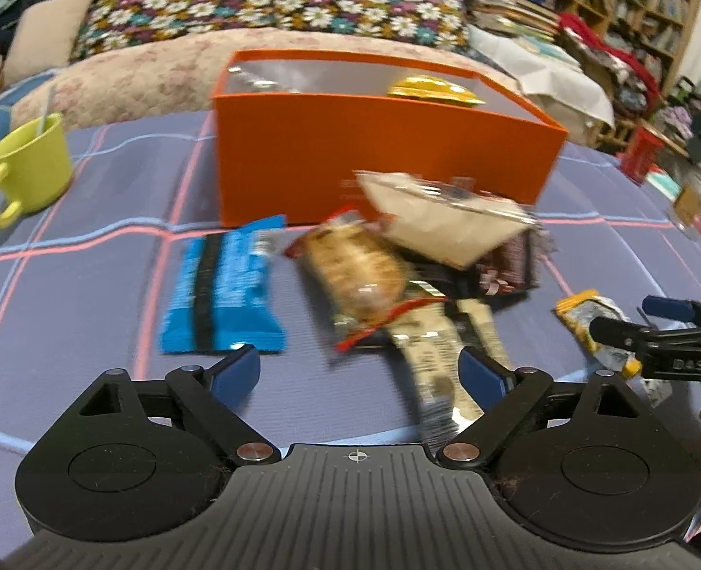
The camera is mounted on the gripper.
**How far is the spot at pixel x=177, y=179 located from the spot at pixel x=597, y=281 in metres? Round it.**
0.40

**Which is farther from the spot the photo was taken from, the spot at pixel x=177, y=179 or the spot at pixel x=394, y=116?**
spot at pixel x=177, y=179

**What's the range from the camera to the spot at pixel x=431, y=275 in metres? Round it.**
0.21

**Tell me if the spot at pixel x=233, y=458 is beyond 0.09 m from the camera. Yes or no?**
No

